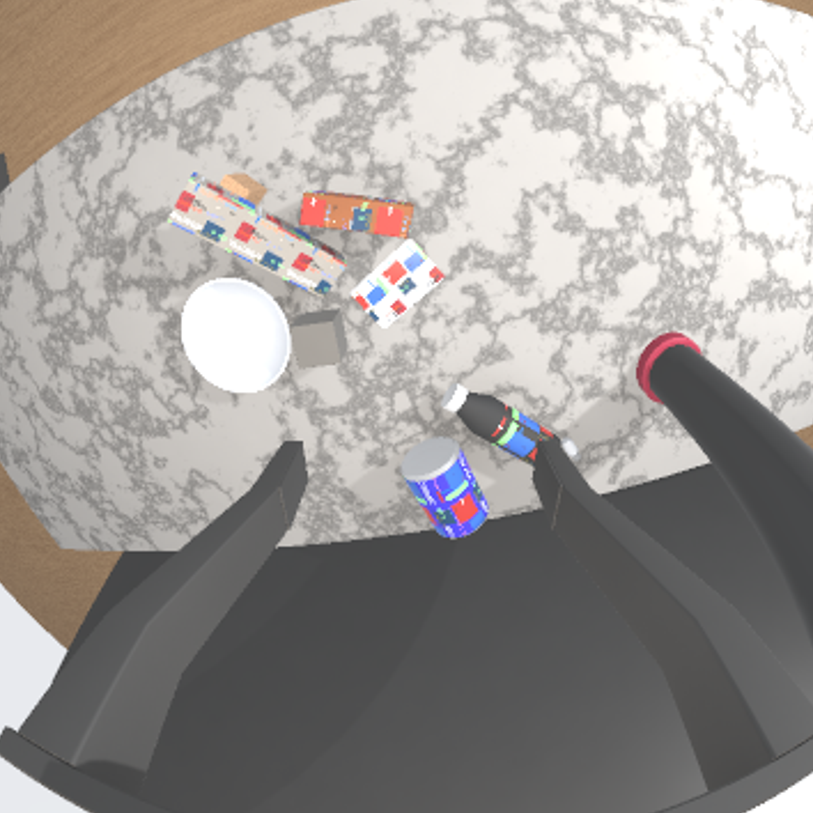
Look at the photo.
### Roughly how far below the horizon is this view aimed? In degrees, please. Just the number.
60

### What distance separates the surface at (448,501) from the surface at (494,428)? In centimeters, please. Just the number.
9.8

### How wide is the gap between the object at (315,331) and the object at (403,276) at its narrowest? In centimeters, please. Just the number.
1.8

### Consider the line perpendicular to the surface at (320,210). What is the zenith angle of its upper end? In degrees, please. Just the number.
0

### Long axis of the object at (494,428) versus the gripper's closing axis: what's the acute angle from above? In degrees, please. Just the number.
33

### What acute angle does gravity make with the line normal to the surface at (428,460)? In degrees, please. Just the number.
89

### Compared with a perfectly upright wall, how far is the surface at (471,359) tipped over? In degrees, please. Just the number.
90

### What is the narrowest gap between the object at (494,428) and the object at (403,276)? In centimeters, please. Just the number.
9.4

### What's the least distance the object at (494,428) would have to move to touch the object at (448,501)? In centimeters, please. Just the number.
2.1

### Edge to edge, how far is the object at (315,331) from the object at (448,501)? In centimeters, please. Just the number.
14.3

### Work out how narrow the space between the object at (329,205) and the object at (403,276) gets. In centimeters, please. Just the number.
0.9

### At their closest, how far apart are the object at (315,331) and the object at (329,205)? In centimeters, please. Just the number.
9.1

